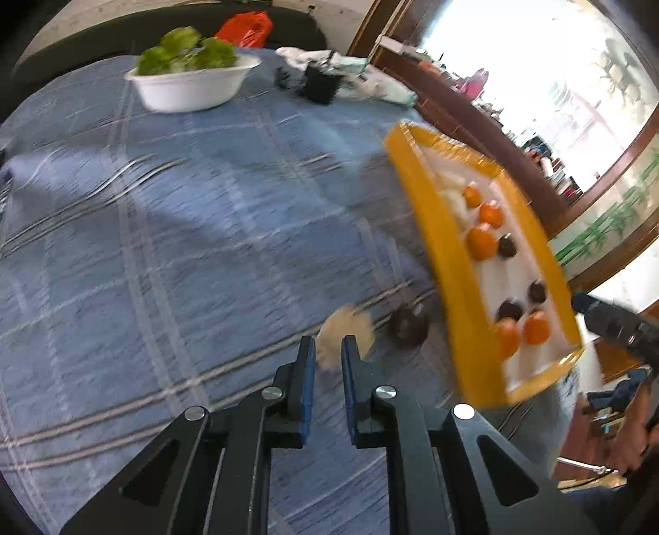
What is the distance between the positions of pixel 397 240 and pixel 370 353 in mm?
104

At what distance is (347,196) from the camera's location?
0.212 meters

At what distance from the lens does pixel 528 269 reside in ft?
0.899

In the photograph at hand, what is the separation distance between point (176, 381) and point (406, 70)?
133.2 centimetres

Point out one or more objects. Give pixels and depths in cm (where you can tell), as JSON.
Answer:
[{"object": "dark round fruit", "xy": [407, 329], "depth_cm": 14.8}, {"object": "yellow tray", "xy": [428, 214], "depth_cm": 20.6}, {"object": "red bag", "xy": [246, 29]}, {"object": "blue checked tablecloth", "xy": [164, 246], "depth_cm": 13.3}]

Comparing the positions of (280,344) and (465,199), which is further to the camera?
(465,199)

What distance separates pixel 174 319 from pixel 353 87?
0.479 meters

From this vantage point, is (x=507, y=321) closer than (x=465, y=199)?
Yes

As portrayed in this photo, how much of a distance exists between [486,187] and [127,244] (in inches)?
18.10

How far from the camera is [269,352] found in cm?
12.9

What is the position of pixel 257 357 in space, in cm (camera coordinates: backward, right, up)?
(-12.6, -3.7, -4.2)

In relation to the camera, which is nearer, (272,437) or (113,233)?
(272,437)

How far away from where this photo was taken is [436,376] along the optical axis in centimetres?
15.5

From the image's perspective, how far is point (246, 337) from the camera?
0.422 ft

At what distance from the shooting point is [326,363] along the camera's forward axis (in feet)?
0.447

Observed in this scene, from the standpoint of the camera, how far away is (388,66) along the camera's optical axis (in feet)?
3.061

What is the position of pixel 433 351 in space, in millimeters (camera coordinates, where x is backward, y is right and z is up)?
(-165, 75, -54)

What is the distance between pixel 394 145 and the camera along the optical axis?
0.856ft
